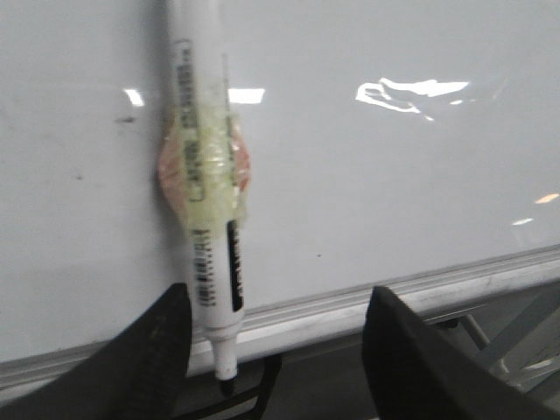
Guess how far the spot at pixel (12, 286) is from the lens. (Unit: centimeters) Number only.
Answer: 13.8
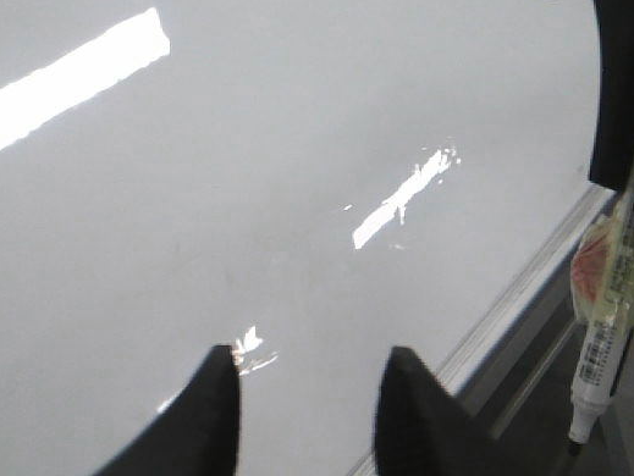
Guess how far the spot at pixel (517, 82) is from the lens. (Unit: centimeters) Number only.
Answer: 50.0
